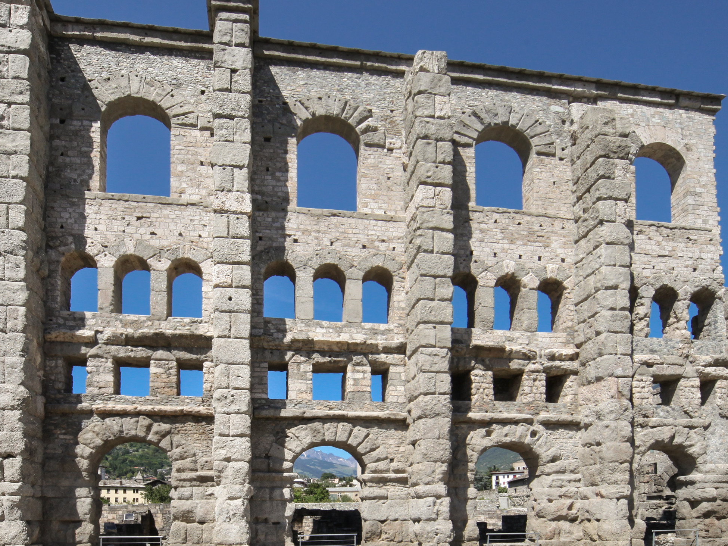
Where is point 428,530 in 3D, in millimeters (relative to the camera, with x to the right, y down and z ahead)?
(1460, 5941, 15660)

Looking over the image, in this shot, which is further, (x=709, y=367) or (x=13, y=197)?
(x=709, y=367)

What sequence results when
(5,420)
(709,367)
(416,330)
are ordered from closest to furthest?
1. (5,420)
2. (416,330)
3. (709,367)

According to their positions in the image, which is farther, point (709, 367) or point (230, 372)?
point (709, 367)

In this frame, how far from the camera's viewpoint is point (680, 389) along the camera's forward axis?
770 inches

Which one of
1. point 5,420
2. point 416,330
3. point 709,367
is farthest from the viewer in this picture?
point 709,367

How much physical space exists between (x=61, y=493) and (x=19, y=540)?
150 centimetres

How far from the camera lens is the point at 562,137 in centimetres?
2023

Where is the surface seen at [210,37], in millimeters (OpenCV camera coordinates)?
(-4086, -6215, 18120)

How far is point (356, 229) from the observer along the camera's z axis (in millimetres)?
18092

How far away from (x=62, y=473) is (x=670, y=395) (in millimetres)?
16423

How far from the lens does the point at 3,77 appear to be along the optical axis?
1534cm

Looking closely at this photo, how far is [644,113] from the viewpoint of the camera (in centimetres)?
2119

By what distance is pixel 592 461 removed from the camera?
17.5 metres

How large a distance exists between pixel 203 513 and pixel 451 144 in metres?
10.8

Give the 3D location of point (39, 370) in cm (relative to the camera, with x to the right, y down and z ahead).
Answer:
(-752, 224, 1524)

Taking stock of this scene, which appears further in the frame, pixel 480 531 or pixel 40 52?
pixel 480 531

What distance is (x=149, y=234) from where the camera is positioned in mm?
16812

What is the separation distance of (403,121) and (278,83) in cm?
352

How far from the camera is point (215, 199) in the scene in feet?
52.6

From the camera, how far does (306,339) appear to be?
16910 millimetres

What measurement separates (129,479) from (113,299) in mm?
65189

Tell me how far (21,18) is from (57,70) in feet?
6.20
